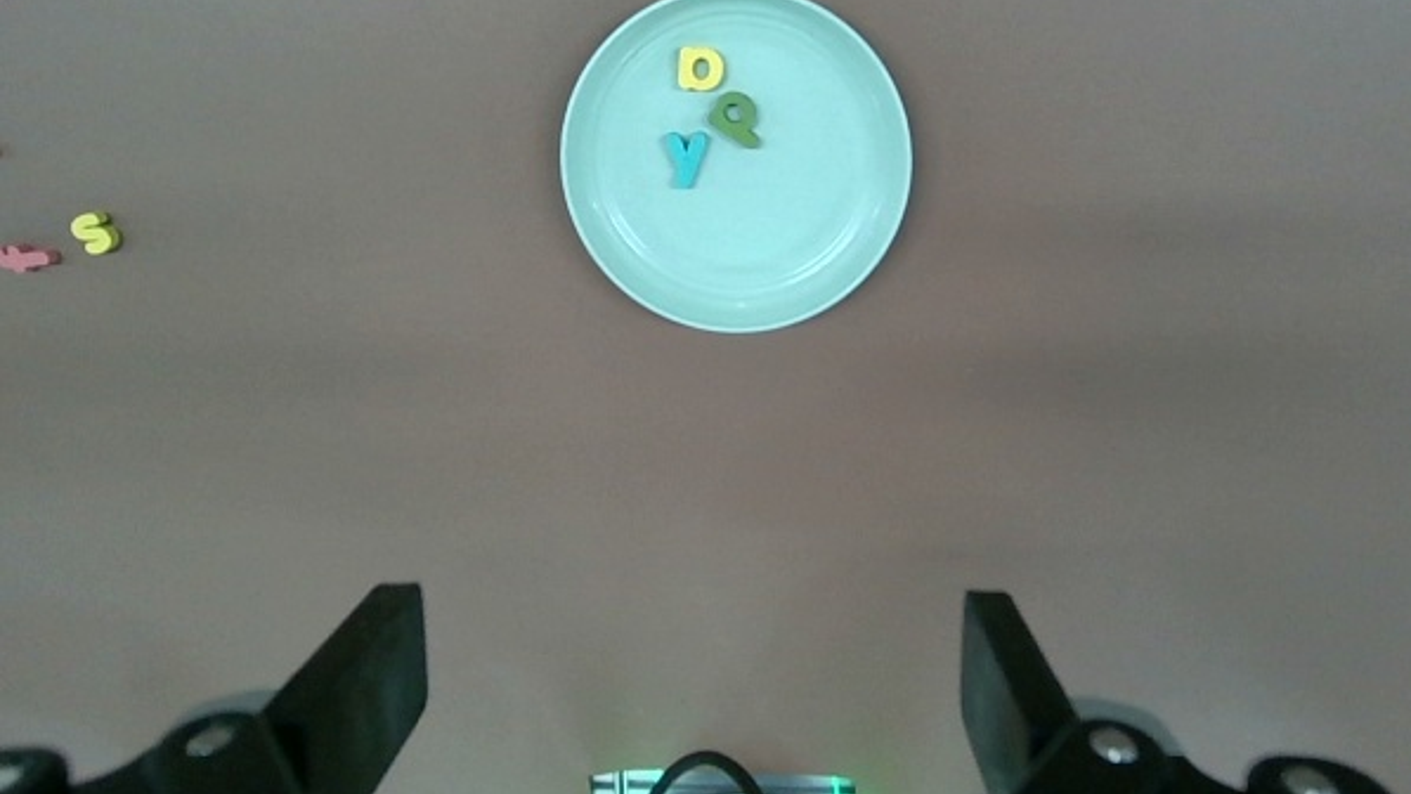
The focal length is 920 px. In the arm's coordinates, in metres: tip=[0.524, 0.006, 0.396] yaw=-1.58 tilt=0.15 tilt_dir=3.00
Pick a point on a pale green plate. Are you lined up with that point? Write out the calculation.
Pale green plate: pixel (738, 298)
Where the gripper would land: (749, 201)
Gap right in the image ≈ -0.007 m
Gap up in the image ≈ -0.059 m
Image right, in the arm's axes = (cos(yaw), sin(yaw)) = (cos(-1.58), sin(-1.58)) = (-0.009, -1.000)
Image up, in the arm's axes = (-sin(yaw), cos(yaw)) = (1.000, -0.009)
Move = gap right × image right + gap up × image up = -0.007 × (-0.009, -1.000) + (-0.059) × (1.000, -0.009) = (-0.059, 0.008) m
Target = tip + move = (0.524, 0.006) + (-0.059, 0.008) = (0.465, 0.014) m
Distance to move = √((-0.059)² + 0.008²) = 0.060 m
Lined up (within 0.02 m)? 0.060 ≥ 0.02, so no
